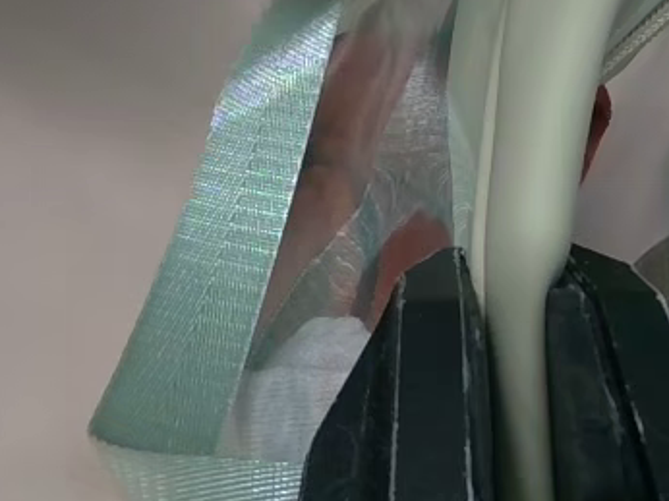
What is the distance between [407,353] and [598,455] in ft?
0.060

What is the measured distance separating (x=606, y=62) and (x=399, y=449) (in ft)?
0.191

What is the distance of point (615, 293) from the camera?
73mm

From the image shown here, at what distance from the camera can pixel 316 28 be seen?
0.157 metres

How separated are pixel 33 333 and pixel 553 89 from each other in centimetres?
15.7

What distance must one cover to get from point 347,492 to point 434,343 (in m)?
0.015

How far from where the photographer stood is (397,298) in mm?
75

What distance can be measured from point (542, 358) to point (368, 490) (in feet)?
0.072

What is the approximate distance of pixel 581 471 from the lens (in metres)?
0.061

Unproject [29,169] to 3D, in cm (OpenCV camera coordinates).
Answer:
(-8.2, -2.2, 21.7)

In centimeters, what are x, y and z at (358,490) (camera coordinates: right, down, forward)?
(0.2, 1.9, 6.3)

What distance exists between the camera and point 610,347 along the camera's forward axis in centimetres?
6.8

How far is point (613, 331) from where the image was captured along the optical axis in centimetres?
6.8

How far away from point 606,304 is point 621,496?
0.018 meters

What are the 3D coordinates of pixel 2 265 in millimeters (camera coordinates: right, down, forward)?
(-82, 3, 204)

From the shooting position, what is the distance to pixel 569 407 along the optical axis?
6.5cm

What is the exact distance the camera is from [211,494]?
102mm

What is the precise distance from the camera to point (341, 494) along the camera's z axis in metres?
0.063
